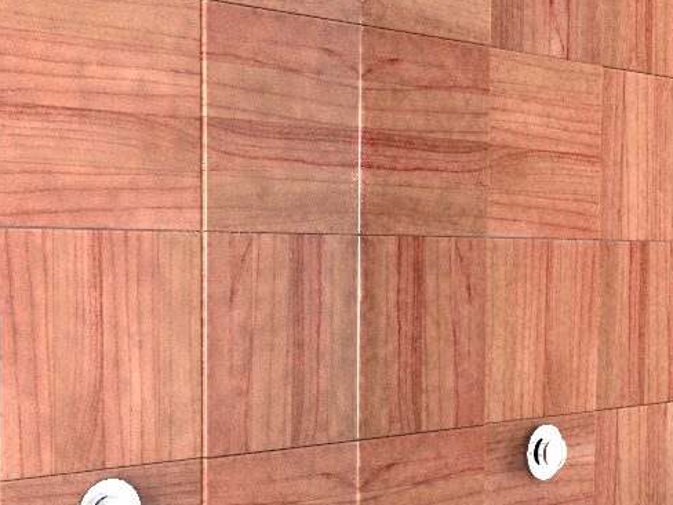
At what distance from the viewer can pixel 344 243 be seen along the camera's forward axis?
1.87 metres

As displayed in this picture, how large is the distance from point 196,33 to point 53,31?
22cm

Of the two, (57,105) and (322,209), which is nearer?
(57,105)

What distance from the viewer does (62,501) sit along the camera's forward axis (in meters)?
1.55

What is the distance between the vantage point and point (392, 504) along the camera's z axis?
6.03ft

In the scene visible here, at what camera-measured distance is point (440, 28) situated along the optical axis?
70.1 inches

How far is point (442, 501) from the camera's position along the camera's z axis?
176 cm

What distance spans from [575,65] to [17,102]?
707mm

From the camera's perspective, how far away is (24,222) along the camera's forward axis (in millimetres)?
1516

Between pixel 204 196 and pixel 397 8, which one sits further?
pixel 397 8

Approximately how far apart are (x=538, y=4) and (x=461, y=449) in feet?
2.01

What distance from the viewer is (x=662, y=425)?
1.50 m

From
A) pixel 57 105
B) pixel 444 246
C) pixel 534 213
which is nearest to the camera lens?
pixel 57 105

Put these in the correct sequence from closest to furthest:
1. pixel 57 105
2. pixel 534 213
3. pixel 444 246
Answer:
pixel 57 105 → pixel 534 213 → pixel 444 246

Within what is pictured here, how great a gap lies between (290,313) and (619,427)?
1.67 ft

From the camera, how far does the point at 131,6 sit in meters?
1.63

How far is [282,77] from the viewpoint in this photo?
5.88 ft

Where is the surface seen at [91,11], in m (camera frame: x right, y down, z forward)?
(-0.32, -0.31, 1.59)

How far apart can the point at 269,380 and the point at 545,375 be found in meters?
0.40

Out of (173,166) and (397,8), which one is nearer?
(173,166)

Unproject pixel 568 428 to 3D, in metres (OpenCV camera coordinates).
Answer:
(0.30, 0.23, 1.60)

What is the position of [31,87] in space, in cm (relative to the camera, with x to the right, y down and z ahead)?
(-38, -21, 153)

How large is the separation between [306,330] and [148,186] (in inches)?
13.5
